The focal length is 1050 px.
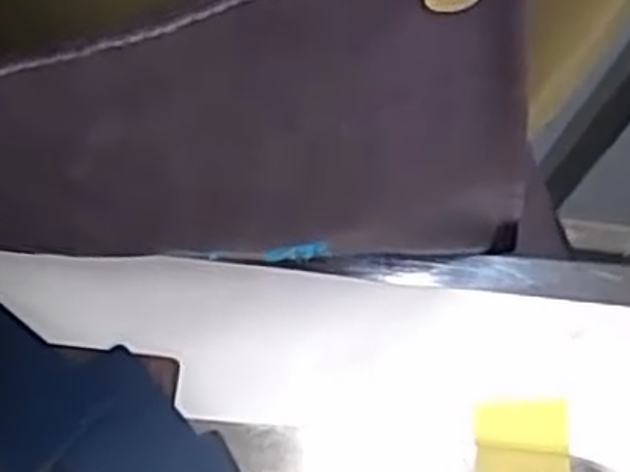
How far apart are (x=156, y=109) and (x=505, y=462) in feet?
0.435

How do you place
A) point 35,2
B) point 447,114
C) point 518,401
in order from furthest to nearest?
point 518,401 → point 447,114 → point 35,2

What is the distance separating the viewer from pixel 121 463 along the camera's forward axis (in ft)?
0.853

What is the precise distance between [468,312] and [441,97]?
7.8 cm

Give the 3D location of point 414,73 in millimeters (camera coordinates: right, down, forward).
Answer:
(20, -34, 232)

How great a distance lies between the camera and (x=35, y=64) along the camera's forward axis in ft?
0.634

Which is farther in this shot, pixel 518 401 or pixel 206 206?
pixel 518 401

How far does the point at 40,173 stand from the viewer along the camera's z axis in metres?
0.226

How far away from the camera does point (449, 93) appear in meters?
0.236

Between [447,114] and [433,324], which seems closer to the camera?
[447,114]

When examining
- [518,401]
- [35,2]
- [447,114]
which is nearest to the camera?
[35,2]

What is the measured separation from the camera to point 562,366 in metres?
0.292

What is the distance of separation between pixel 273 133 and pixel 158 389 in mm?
79

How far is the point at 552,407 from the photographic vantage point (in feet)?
0.945

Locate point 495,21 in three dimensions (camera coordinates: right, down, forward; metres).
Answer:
(0.035, -0.043, 0.226)

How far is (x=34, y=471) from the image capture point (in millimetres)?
257

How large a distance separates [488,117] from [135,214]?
0.081 m

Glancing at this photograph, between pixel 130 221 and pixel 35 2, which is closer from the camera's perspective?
pixel 35 2

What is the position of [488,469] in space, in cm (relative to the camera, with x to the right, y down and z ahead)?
(4.5, 6.1, 27.7)

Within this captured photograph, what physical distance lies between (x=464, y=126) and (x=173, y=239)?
0.233ft

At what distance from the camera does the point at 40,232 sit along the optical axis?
0.249 m

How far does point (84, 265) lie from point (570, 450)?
142mm

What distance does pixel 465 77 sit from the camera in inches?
9.22
